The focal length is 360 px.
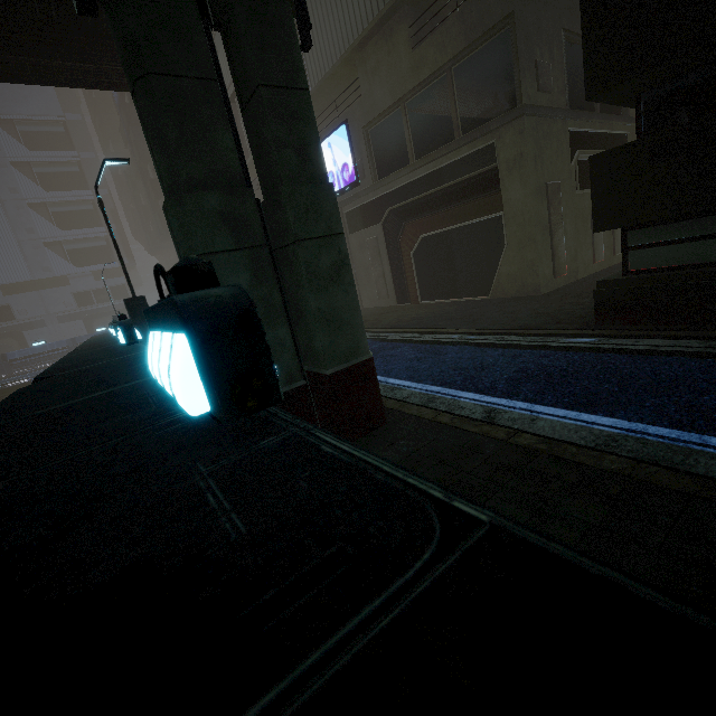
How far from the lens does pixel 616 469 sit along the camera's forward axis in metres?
3.46

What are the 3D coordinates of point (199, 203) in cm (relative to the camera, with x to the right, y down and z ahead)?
(-170, -167, 385)

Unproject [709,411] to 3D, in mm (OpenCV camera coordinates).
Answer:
(4008, 605, 4078)

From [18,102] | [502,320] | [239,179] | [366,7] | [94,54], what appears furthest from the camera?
[18,102]

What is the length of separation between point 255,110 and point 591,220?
1568 cm

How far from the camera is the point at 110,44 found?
11.5 metres

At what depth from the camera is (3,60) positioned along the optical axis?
1059 cm

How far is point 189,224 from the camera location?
3848mm

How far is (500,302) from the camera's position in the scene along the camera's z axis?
44.5 ft

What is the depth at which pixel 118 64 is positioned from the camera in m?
11.8

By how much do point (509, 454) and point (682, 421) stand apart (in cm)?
194

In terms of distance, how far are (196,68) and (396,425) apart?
16.3 feet

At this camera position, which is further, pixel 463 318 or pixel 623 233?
pixel 463 318

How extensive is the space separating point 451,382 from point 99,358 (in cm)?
557

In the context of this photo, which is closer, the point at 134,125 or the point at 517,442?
the point at 517,442

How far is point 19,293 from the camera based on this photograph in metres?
56.2

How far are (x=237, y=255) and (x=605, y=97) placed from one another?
7.98 meters

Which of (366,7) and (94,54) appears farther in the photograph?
(366,7)

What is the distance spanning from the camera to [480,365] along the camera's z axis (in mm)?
7309

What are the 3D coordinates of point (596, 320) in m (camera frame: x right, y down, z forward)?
(5.32, -0.83, 7.97)

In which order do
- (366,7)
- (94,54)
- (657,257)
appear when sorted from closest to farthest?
(657,257), (94,54), (366,7)

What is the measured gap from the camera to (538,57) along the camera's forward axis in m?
12.1

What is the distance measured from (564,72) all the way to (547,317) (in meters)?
10.2
